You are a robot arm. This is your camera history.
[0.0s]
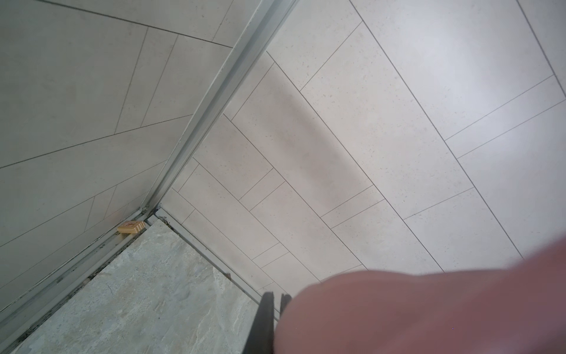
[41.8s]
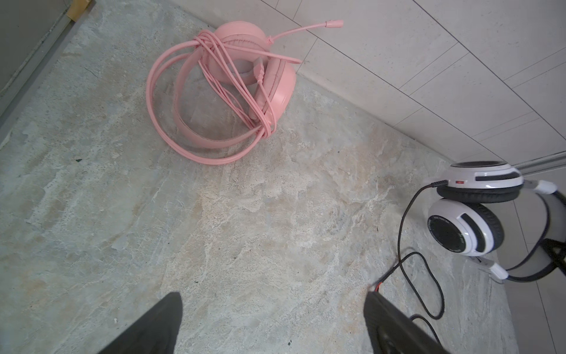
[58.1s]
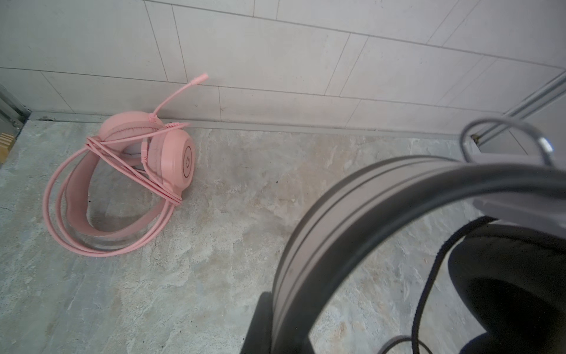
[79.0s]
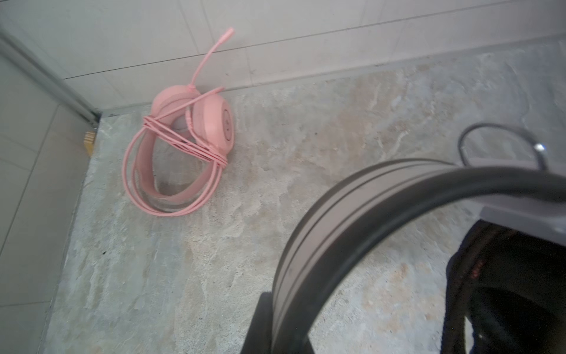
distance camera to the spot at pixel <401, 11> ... 387 millimetres
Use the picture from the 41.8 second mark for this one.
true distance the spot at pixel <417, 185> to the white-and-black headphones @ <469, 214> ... 208 millimetres
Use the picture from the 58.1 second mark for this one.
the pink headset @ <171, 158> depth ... 297 millimetres
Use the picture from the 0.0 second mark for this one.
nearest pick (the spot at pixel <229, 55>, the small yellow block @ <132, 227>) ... The spot at pixel <229, 55>
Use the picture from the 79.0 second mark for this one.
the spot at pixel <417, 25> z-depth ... 414 millimetres
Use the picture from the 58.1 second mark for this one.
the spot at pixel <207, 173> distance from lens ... 398 millimetres
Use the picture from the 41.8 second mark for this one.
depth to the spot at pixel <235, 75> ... 310 millimetres
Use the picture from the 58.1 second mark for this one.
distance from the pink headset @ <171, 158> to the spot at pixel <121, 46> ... 211 millimetres
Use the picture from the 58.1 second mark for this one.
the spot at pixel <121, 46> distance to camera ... 333 millimetres
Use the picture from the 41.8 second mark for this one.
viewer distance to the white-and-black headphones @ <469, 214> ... 339 millimetres
